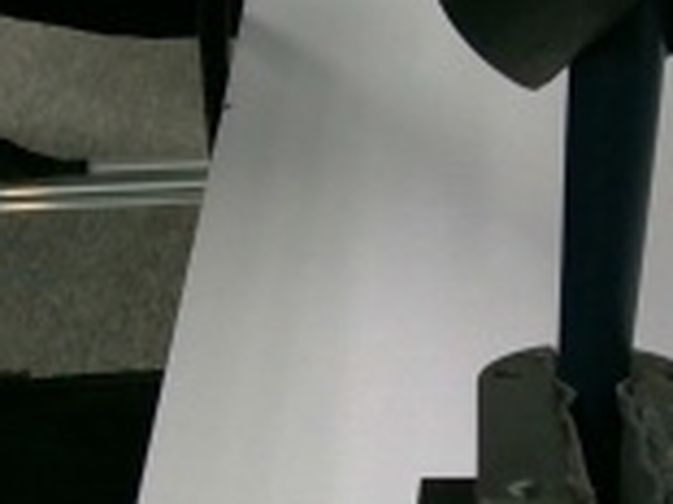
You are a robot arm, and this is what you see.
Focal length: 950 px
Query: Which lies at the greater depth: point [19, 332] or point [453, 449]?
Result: Point [19, 332], it's more distant.
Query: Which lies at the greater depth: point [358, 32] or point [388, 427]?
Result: Point [358, 32], it's more distant.
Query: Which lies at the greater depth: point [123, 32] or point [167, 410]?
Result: Point [123, 32], it's more distant.
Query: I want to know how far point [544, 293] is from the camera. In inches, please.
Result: Roughly 9.1 inches from the viewpoint.
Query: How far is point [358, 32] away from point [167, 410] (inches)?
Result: Around 5.9 inches, point to point.
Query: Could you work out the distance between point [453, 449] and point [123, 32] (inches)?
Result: About 40.1 inches.
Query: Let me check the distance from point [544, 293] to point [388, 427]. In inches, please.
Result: About 2.1 inches.
